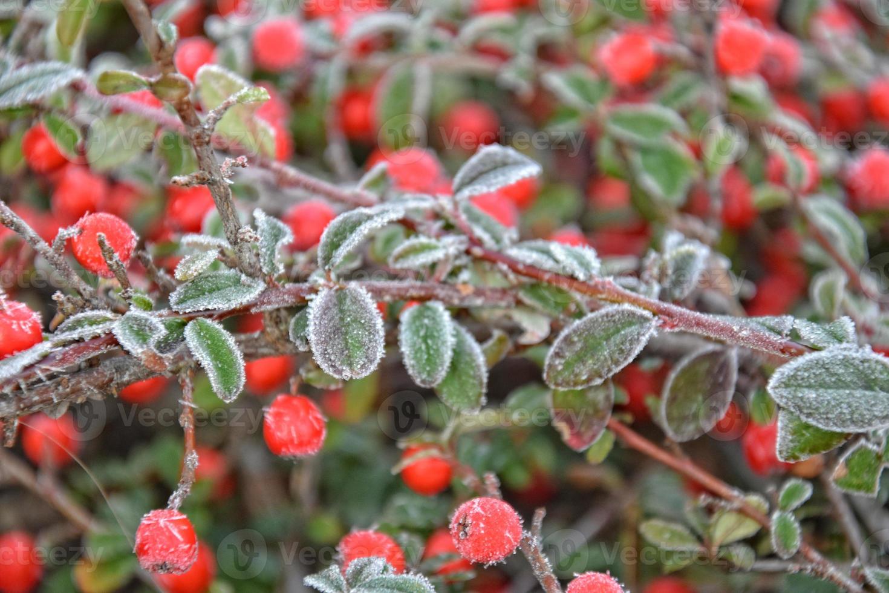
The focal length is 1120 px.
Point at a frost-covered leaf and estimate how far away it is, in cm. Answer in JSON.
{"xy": [597, 347], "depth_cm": 11.8}
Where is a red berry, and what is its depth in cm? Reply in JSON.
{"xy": [372, 549], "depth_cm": 12.4}
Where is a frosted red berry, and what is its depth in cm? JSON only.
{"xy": [485, 530], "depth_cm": 11.3}
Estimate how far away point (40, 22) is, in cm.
15.7
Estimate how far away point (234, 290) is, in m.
0.11
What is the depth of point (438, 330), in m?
0.12
